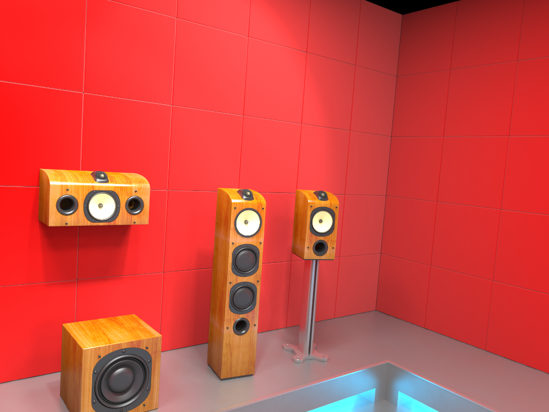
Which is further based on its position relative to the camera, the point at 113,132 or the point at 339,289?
the point at 339,289

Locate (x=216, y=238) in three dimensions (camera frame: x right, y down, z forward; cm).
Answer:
(-33, 18, 270)

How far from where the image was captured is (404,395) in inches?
118

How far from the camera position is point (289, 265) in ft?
11.4

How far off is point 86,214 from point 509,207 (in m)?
2.66

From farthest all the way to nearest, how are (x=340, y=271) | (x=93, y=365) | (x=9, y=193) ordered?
1. (x=340, y=271)
2. (x=9, y=193)
3. (x=93, y=365)

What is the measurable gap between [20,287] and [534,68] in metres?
3.32

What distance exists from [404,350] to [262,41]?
2282mm

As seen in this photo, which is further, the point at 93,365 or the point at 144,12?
the point at 144,12

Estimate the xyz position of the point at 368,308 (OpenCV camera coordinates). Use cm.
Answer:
(80, 87, 407)

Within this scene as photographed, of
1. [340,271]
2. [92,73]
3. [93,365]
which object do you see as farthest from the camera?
[340,271]

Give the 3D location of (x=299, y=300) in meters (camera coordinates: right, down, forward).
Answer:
(0.19, 0.71, 3.58)

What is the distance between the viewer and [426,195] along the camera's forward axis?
3733mm

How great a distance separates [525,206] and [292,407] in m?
1.98

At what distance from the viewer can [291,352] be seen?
3.06m

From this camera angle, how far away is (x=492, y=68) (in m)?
3.31

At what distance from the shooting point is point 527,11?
10.3 feet

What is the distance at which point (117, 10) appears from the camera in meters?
2.55

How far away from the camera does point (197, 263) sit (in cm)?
301

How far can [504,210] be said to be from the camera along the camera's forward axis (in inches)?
128

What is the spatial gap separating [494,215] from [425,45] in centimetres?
144

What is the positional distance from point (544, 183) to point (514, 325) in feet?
3.17

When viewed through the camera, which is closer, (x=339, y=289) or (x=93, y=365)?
(x=93, y=365)
